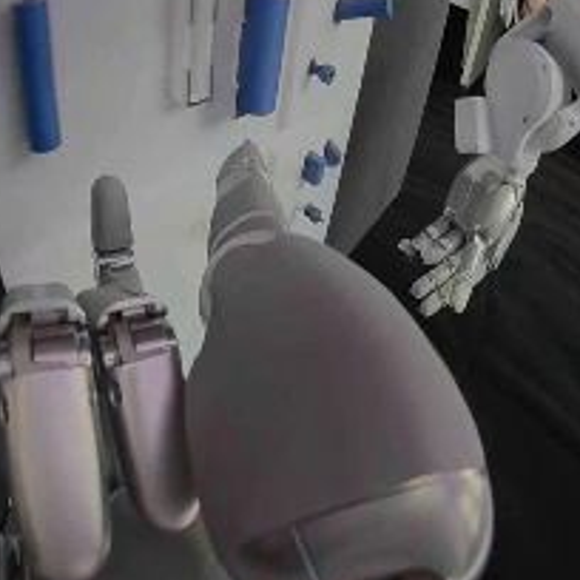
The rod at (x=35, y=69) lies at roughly 10.8 cm from the camera.
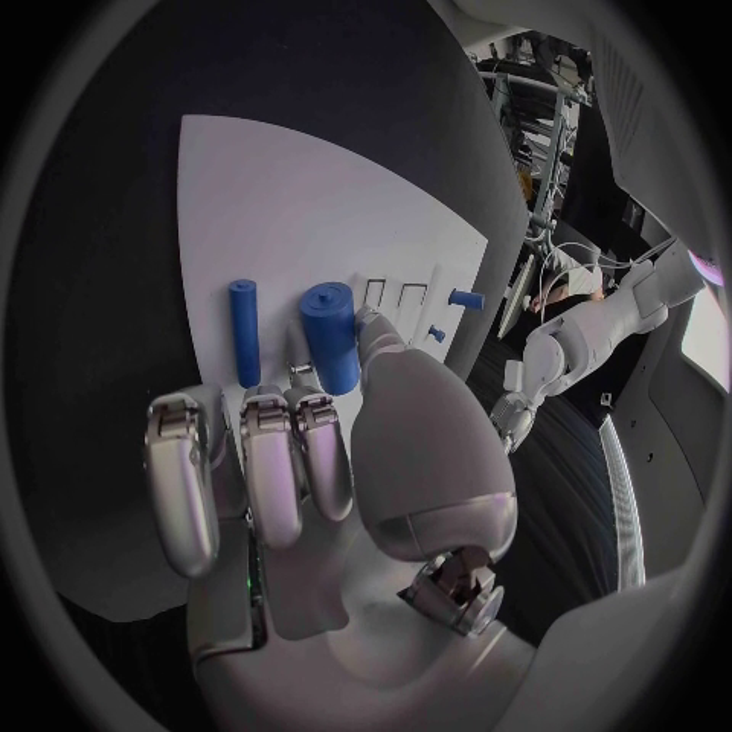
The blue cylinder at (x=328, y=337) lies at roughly 12.2 cm from the camera.
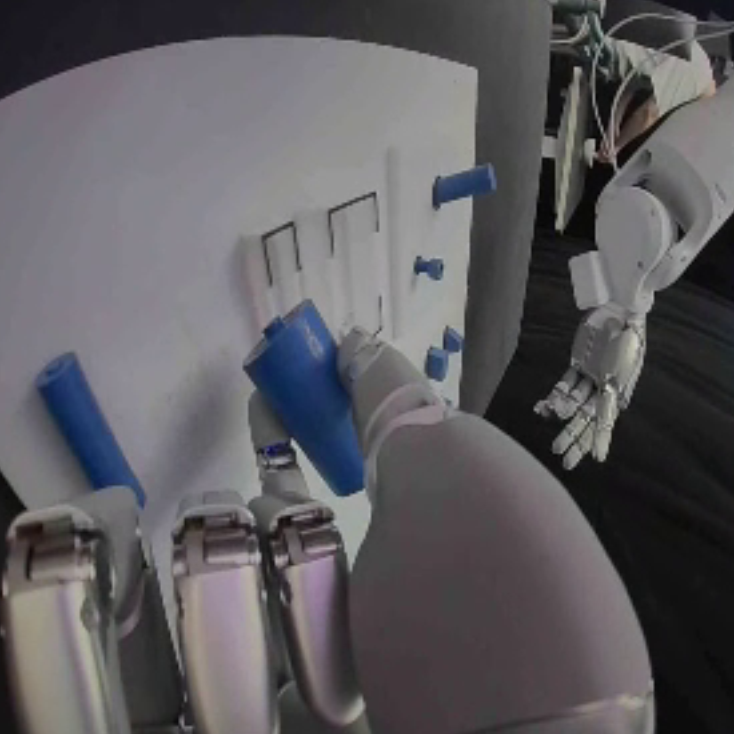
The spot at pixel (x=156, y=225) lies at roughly 11.4 cm from the camera.
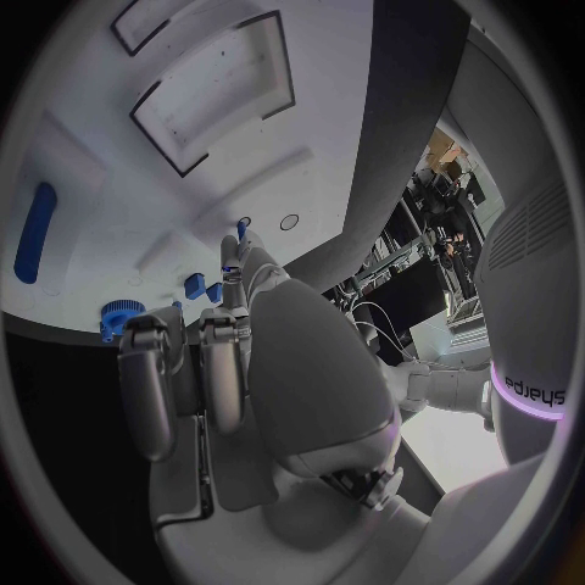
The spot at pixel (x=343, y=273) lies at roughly 55.1 cm from the camera.
